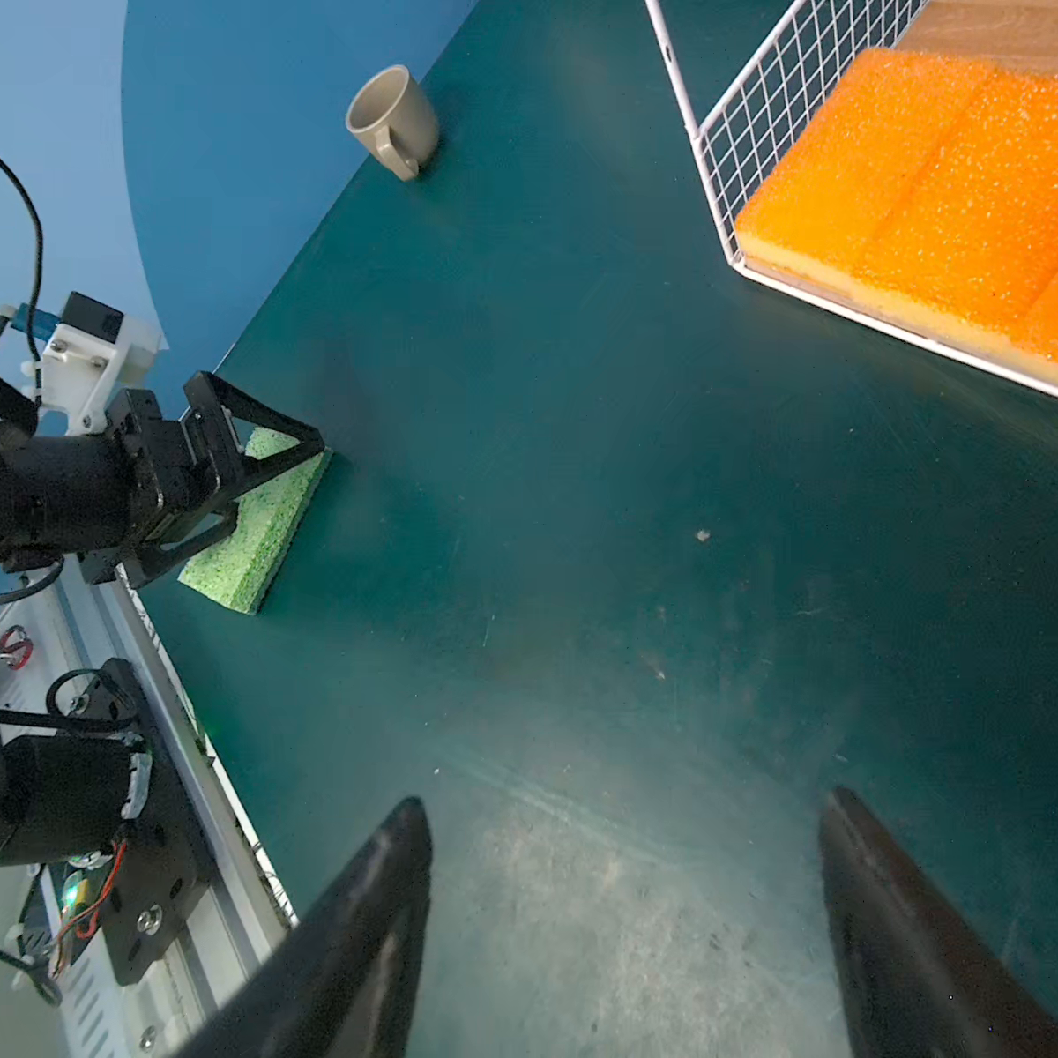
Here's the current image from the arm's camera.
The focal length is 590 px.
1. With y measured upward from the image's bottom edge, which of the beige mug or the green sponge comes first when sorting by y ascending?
The green sponge.
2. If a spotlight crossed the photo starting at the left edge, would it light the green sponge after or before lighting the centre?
Before.
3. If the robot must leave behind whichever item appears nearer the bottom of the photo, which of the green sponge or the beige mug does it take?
The beige mug.
